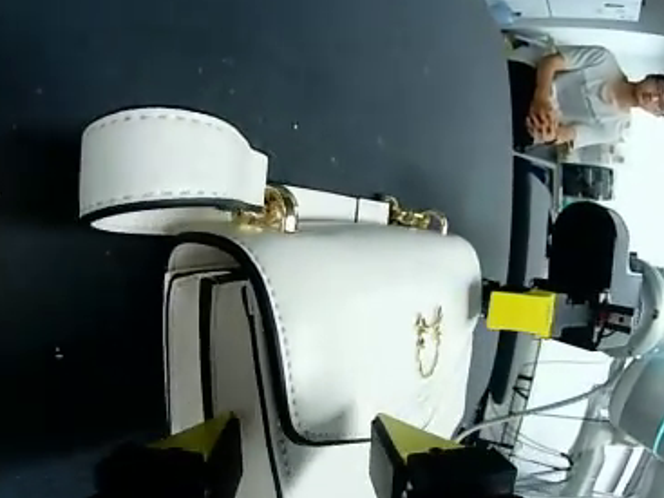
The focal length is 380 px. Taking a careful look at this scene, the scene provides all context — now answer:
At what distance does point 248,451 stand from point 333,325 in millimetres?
46

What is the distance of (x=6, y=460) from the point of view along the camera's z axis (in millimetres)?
69

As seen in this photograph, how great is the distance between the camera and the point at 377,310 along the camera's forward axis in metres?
0.12

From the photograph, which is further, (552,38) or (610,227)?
(552,38)

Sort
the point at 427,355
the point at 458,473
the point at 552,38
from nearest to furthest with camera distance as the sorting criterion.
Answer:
the point at 458,473
the point at 427,355
the point at 552,38

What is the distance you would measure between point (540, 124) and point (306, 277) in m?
1.40

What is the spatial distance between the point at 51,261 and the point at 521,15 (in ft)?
16.56

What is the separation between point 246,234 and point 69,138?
2.37 inches

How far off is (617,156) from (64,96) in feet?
17.73

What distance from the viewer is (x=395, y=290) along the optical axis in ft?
0.45

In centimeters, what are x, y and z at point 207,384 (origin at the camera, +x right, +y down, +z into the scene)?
(-3.7, 4.0, 10.5)

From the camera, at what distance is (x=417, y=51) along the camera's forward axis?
269 mm

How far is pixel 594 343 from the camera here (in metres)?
0.23

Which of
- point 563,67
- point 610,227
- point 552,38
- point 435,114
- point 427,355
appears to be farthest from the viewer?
point 552,38

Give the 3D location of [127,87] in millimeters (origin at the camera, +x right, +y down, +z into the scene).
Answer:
(-62, -52, 100)

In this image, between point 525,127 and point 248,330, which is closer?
point 248,330

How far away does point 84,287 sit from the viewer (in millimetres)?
95

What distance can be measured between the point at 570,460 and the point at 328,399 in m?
2.07

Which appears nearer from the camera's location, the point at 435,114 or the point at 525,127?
the point at 435,114

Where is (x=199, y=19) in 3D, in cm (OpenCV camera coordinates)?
(-4.6, -8.6, 11.7)

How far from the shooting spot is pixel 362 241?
138 millimetres

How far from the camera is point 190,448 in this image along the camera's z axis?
0.255 ft

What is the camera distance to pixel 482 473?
7.0 cm
